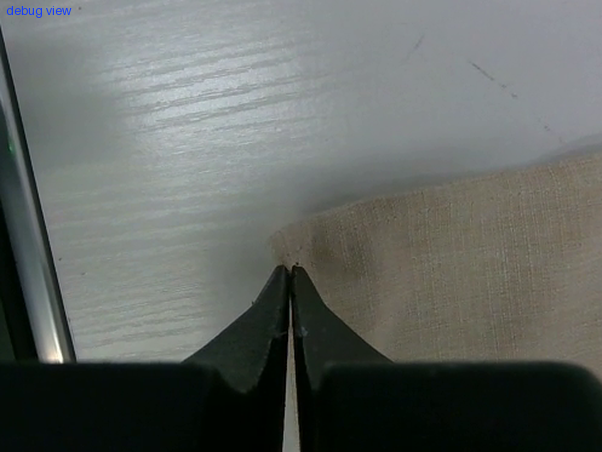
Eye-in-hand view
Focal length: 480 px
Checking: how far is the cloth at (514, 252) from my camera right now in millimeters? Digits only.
166
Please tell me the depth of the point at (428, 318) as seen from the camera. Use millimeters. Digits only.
168
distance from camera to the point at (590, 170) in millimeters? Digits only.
164
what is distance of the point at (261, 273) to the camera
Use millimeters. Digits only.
162
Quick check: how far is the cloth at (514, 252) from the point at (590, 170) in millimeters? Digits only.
39
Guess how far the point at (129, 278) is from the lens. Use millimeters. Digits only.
160
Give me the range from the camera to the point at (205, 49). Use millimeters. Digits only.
150
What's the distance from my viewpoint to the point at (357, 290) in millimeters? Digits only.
165
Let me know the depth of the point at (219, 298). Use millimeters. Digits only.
163
